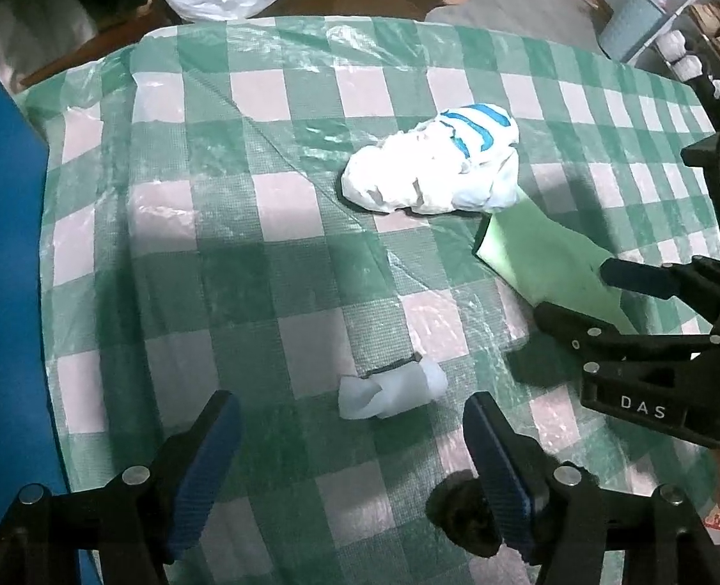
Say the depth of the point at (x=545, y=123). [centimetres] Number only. 23.8
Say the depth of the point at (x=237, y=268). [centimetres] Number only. 16.2
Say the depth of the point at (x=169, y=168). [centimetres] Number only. 15.9
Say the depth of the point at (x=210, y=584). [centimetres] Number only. 12.1
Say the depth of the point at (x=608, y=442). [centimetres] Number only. 19.4
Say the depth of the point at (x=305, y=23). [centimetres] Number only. 19.3
